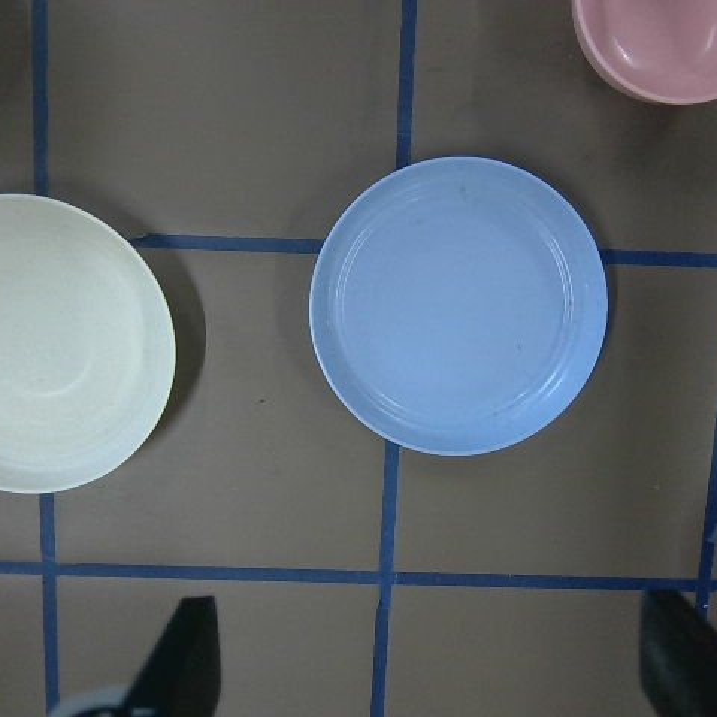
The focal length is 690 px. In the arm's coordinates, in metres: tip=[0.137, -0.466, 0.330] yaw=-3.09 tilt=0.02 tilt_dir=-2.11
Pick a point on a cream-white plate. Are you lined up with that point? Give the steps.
Cream-white plate: pixel (33, 335)
Going straight down, the gripper lands at: (386, 406)
Gap right in the picture ≈ -0.246 m
Gap up in the picture ≈ 0.055 m
Picture right, in the arm's axes = (cos(yaw), sin(yaw)) = (cos(-3.09), sin(-3.09)) = (-0.999, -0.052)
Picture up, in the arm's axes = (-sin(yaw), cos(yaw)) = (0.052, -0.999)
Move = gap right * picture right + gap up * picture up = -0.246 * (-0.999, -0.052) + 0.055 * (0.052, -0.999) = (0.249, -0.042) m
Target = tip + move = (0.137, -0.466) + (0.249, -0.042) = (0.386, -0.508) m
Length of the move = sqrt(0.249^2 + (-0.042)^2) = 0.253 m
Lined up (within 0.02 m)? 0.253 >= 0.02, so no
